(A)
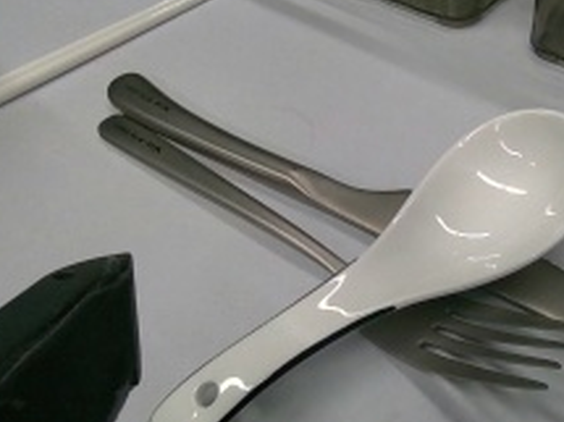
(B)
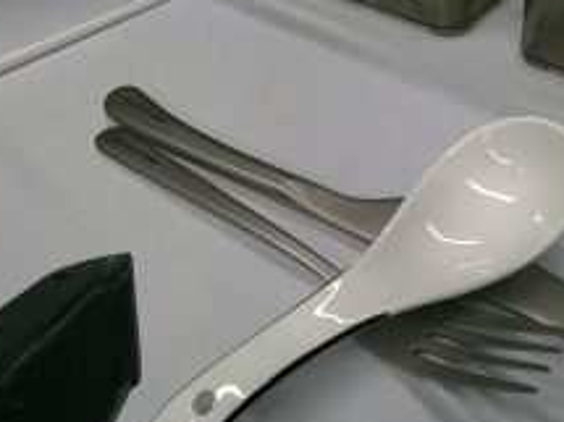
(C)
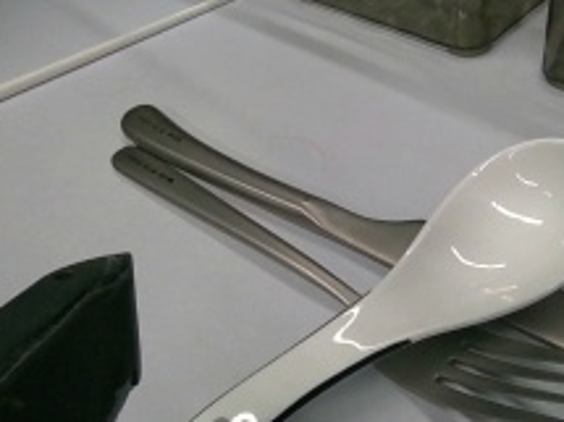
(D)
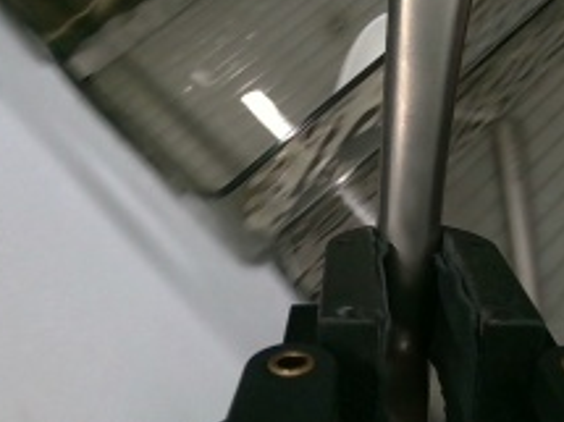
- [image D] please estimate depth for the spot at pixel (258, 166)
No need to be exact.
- 20cm
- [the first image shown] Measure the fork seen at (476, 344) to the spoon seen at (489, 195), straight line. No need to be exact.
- 4cm
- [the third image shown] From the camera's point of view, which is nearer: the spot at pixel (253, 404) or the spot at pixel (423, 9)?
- The spot at pixel (253, 404)
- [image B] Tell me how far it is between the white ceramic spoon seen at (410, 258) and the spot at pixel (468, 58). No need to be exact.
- 11cm
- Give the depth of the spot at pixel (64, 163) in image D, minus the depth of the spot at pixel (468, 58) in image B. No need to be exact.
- 9cm
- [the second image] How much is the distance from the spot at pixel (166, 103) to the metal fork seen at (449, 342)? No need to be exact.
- 16cm
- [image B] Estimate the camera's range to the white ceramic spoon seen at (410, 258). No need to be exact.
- 15cm
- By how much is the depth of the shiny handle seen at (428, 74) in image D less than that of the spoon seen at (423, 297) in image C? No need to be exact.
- 6cm
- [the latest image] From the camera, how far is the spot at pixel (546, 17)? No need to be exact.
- 22cm
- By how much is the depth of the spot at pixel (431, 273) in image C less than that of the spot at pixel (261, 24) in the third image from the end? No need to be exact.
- 13cm
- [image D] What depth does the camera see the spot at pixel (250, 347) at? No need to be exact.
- 25cm
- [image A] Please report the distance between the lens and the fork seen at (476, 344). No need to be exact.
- 14cm
